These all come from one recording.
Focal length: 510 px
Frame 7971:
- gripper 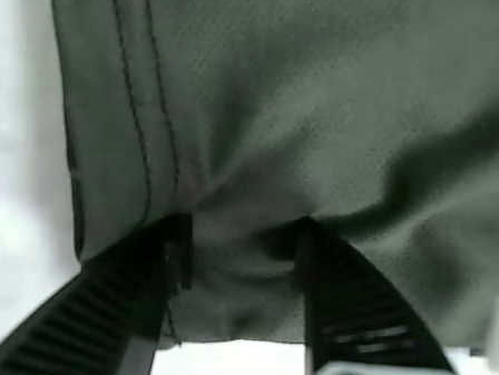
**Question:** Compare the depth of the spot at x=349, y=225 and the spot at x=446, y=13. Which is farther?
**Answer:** the spot at x=349, y=225

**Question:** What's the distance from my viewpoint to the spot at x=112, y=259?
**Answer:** 4.4 inches

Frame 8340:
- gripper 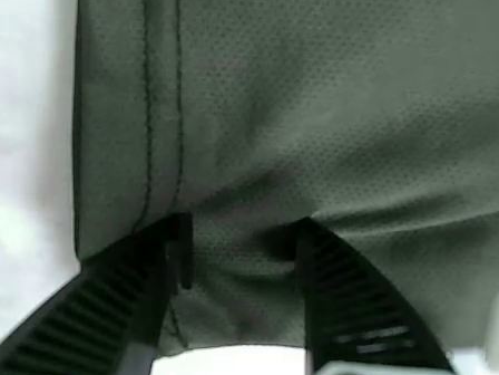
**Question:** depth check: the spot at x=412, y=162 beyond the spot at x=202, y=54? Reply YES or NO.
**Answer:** YES

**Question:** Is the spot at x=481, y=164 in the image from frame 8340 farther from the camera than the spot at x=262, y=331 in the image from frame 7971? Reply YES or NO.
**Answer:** NO

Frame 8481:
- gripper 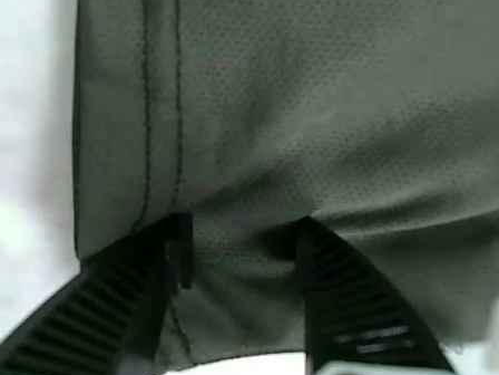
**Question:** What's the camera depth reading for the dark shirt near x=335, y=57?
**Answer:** 4.2 inches

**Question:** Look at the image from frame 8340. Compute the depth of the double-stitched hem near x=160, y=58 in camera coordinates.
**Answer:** 4.3 inches

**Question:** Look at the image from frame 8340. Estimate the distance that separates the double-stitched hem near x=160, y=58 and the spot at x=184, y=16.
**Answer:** 0.4 inches

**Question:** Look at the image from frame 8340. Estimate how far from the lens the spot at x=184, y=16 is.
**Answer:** 4.2 inches

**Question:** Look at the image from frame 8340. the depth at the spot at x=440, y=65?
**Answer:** 4.9 inches

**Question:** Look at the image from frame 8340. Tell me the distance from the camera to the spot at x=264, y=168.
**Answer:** 4.8 inches

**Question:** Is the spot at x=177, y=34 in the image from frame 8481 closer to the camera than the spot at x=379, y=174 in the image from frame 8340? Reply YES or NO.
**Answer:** YES

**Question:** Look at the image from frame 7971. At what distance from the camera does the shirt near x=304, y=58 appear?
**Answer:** 4.6 inches

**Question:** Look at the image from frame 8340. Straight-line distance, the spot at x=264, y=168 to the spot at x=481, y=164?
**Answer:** 2.1 inches

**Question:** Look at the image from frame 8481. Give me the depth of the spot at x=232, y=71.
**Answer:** 4.1 inches

